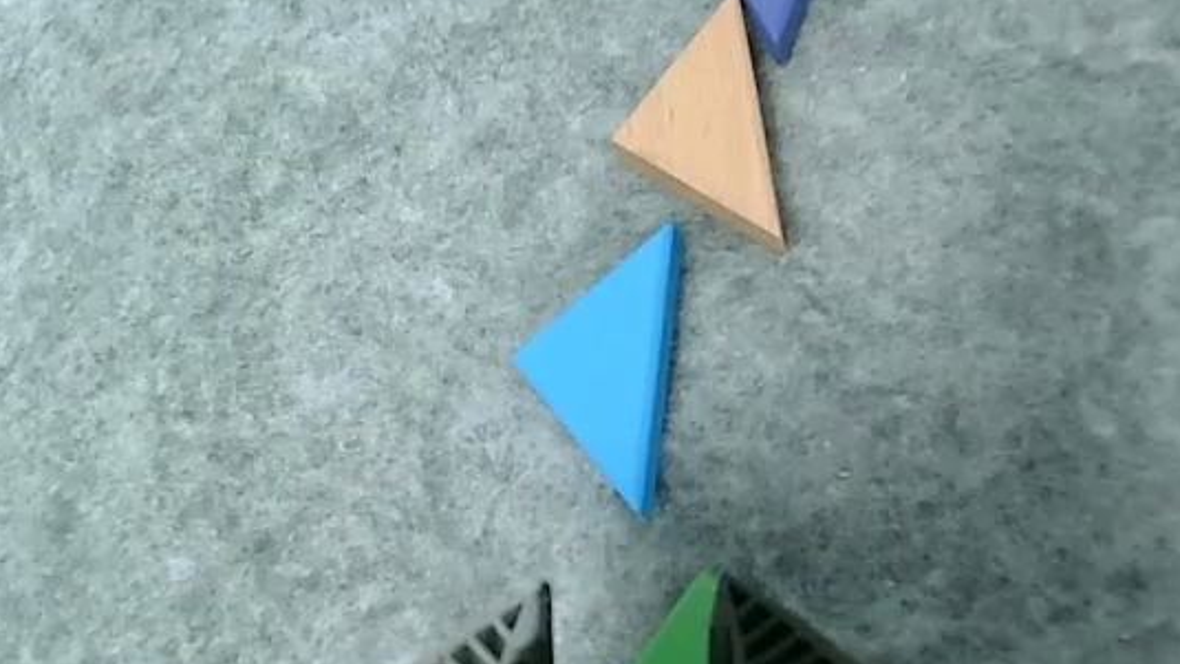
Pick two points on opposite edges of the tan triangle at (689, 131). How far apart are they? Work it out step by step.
Actual span ≈ 2.5 cm
Endpoints: (614, 145), (762, 119)
Span in pixels = √((762 - 614)² + (145 - 119)²) = 150 px
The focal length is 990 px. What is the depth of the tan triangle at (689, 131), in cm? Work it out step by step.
Distance from the camera = focal length × actual span / span in pixels = 990 × 2.5 / 150 = 16.5 cm
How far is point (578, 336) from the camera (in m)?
0.16
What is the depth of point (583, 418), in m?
0.16
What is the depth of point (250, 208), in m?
0.20
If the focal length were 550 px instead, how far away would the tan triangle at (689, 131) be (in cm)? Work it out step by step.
Distance from the camera = focal length × actual span / span in pixels = 550 × 2.5 / 150 = 9.2 cm
